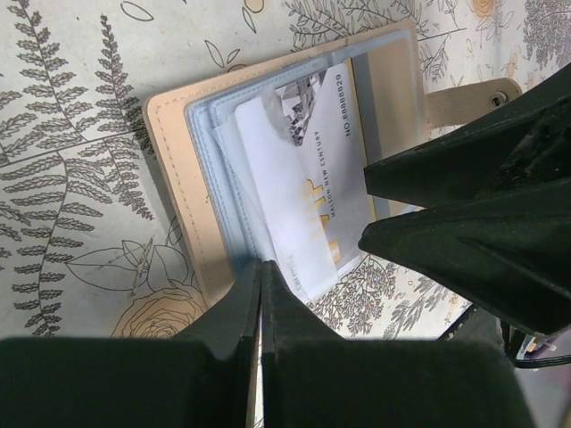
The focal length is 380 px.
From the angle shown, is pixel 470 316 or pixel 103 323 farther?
pixel 470 316

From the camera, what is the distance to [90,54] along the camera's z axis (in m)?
0.107

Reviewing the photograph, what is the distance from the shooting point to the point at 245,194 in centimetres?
14.1

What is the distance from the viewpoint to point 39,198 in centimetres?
10.3

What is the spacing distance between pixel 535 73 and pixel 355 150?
26.7 centimetres

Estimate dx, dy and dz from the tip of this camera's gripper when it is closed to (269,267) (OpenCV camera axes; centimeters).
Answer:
(0.4, -0.2, -1.9)

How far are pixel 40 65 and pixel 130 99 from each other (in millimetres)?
25

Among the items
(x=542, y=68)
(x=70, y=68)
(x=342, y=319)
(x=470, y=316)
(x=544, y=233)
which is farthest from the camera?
(x=542, y=68)

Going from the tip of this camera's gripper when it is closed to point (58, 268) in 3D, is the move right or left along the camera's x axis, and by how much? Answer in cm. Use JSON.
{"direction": "left", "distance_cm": 5.7}

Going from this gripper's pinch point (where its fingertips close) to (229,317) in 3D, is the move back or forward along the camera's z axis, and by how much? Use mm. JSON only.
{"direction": "back", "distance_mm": 61}

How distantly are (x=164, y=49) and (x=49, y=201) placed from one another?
0.192ft

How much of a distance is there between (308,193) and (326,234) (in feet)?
0.073

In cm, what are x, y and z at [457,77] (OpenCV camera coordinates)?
(11.0, -8.8, 25.1)

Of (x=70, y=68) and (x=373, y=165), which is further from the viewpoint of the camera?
(x=373, y=165)

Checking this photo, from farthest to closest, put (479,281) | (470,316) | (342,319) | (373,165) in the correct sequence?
1. (470,316)
2. (342,319)
3. (373,165)
4. (479,281)

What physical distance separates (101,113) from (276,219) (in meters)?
0.072

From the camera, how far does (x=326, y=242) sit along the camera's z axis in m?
0.172

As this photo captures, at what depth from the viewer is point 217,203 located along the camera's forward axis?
0.135 meters

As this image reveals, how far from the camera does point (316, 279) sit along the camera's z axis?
171 mm

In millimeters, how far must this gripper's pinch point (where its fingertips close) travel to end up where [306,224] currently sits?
28

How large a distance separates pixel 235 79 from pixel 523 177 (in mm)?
129

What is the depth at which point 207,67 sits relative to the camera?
0.132 meters

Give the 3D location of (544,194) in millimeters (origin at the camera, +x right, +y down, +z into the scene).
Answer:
(82, -6, 124)

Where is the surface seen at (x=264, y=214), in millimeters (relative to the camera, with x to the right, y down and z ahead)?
(-8, 0, 148)

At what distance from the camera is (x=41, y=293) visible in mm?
106

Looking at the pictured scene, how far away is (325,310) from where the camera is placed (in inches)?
7.57
